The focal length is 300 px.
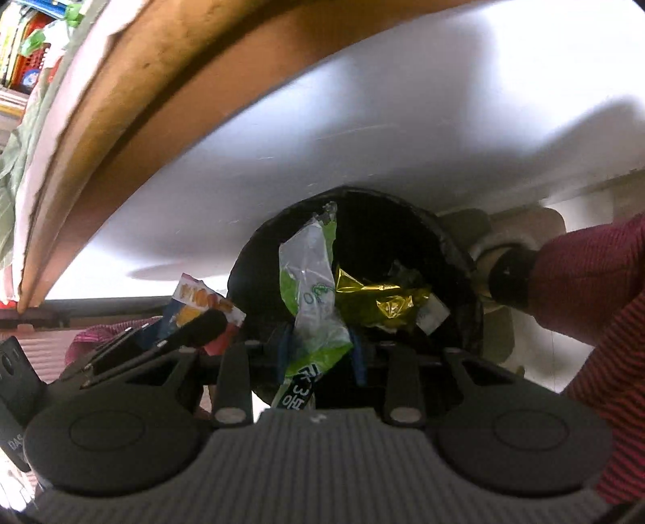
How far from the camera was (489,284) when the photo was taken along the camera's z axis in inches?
12.74

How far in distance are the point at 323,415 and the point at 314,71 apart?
0.499 feet

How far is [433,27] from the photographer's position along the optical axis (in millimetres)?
108

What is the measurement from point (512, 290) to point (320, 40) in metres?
0.303

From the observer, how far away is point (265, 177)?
9.79 inches

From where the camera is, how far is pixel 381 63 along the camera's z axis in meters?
0.136

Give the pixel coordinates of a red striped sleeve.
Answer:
[597, 290]

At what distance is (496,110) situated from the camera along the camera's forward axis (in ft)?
0.616

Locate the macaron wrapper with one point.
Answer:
[206,302]

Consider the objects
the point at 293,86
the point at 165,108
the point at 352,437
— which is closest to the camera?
the point at 352,437

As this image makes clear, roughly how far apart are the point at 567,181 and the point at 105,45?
59.5 cm

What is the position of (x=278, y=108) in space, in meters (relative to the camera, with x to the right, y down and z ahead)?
(-0.024, -0.087, 0.161)

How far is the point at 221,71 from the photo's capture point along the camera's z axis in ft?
0.312

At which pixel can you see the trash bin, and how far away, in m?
[403,226], 0.301 m

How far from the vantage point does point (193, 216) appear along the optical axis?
294 mm

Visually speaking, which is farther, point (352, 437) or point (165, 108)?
point (165, 108)

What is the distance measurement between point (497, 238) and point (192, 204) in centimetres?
36.7

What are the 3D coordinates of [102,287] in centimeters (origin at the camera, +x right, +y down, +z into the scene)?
(-49.1, 7.2, 55.2)

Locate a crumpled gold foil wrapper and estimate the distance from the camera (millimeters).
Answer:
(379, 302), 389 millimeters

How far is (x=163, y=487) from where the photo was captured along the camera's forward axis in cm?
3.3

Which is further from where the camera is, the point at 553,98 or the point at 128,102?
the point at 553,98
